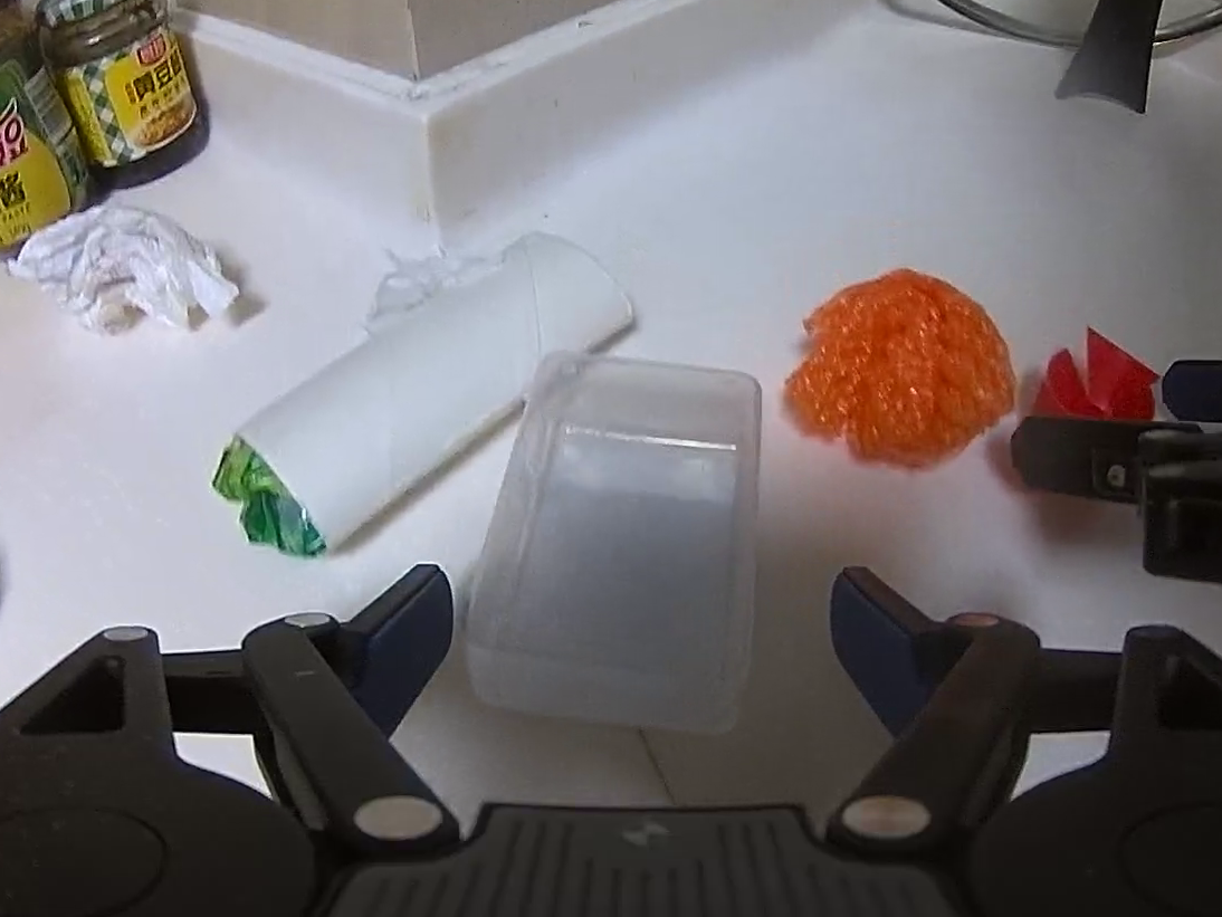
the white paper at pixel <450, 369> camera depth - 210 mm
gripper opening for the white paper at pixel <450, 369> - 38 mm
